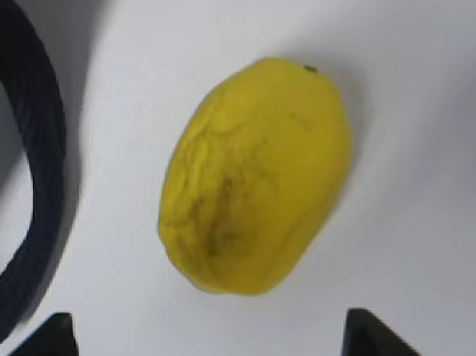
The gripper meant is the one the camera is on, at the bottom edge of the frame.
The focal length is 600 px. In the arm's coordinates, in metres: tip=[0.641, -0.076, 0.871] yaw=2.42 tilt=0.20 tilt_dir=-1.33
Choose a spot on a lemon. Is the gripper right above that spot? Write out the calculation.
Lemon: pixel (261, 160)
Where the gripper would land: (226, 278)
Offset right in the picture ~ 0.008 m
Offset up in the picture ~ 0.032 m
Picture right, in the arm's axes = (cos(yaw), sin(yaw)) = (cos(2.42), sin(2.42)) = (-0.751, 0.661)
Picture up, in the arm's axes = (-sin(yaw), cos(yaw)) = (-0.661, -0.751)
Move = offset right * picture right + offset up * picture up = 0.008 * (-0.751, 0.661) + 0.032 * (-0.661, -0.751) = (-0.027, -0.019) m
New position = tip + move = (0.641, -0.076) + (-0.027, -0.019) = (0.614, -0.095) m
Length of the move = sqrt((-0.027)**2 + (-0.019)**2) = 0.033 m
Lined up (within 0.02 m)? 0.033 >= 0.02, so no
